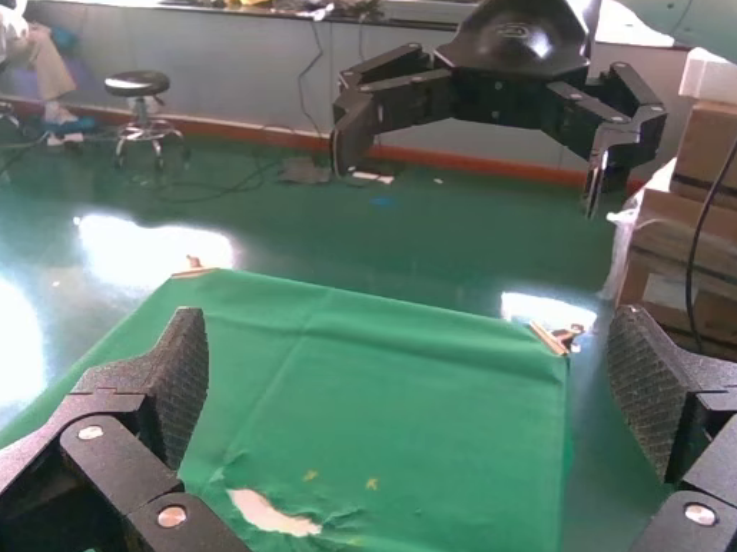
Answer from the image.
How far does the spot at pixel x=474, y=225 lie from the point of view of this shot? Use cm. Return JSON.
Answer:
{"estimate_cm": 290}
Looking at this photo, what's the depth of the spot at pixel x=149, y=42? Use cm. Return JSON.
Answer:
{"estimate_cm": 361}
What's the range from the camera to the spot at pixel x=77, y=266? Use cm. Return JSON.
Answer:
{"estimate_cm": 252}
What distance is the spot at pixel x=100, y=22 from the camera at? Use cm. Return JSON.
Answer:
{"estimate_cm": 366}
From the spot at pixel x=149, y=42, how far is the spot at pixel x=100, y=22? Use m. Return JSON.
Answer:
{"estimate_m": 0.34}
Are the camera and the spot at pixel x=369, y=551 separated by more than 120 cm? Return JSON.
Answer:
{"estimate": false}
